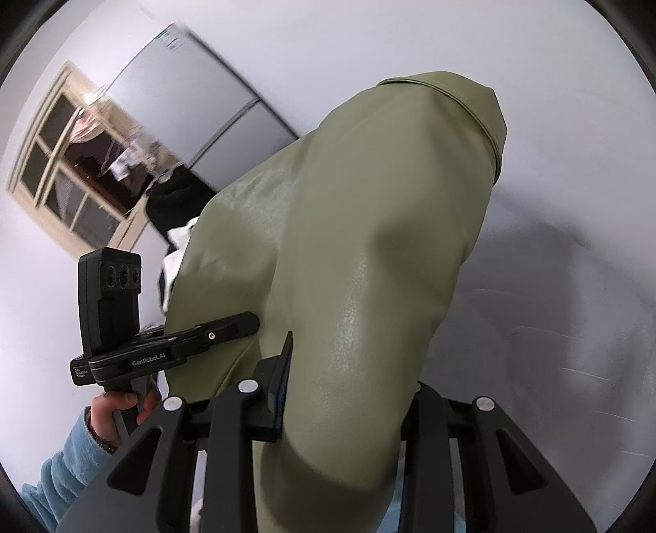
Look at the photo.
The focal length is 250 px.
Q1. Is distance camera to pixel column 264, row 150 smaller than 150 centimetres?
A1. yes

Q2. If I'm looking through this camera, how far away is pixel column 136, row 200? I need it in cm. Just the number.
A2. 150.1

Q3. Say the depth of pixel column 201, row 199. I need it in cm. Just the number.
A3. 123.1

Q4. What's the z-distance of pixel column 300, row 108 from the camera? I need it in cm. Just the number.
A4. 78.6

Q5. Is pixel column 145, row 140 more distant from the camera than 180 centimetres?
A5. no

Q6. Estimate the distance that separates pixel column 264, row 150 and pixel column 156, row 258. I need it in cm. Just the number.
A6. 131.6

